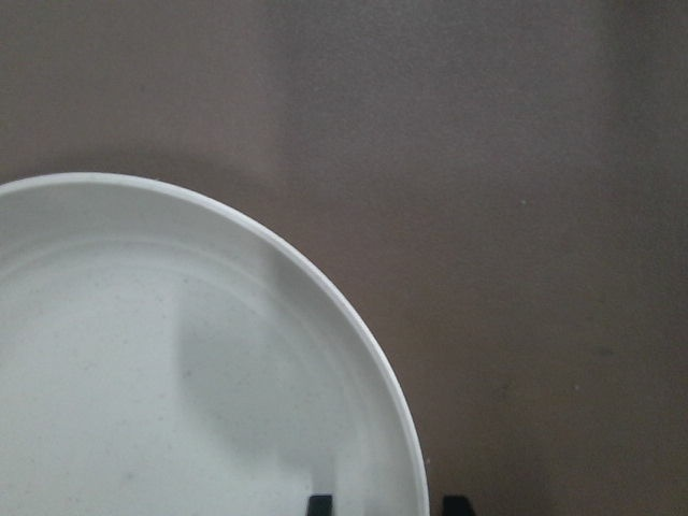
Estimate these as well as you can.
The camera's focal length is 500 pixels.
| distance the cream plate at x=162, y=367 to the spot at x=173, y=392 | 0.01 m. |
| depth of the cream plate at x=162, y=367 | 0.17 m. |
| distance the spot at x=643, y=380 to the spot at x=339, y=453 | 0.10 m. |
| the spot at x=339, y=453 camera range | 0.16 m. |
